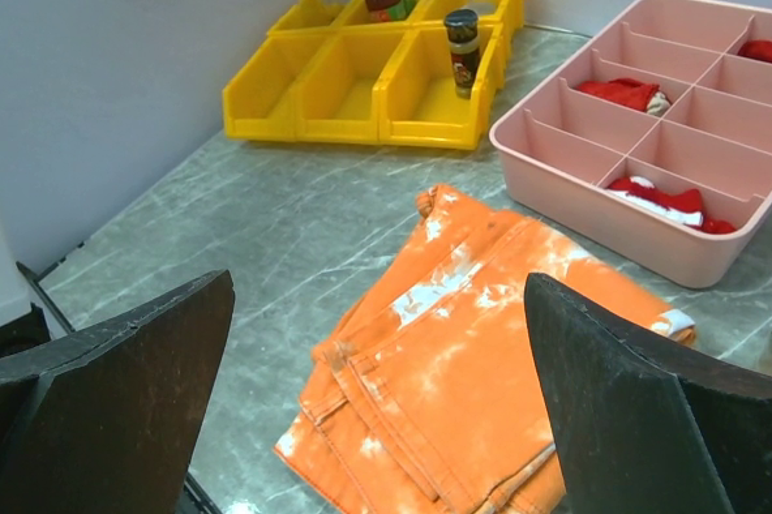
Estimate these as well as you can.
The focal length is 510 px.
* **the cloth at <419, 432> left/right of gripper:** Right
* **fingertips to the cloth at <419, 432> along approach axis:** 4.2 cm
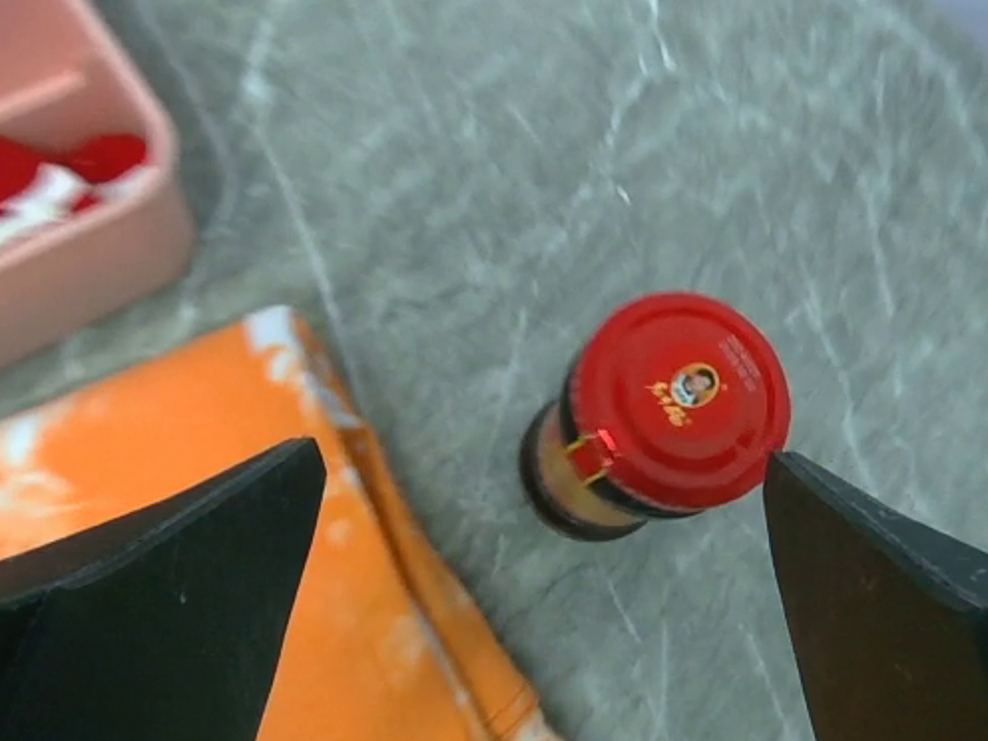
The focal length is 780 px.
* **the orange cloth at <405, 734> left/right of gripper:** Left
* **fingertips to the pink divided tray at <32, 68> along approach axis:** 23.1 cm
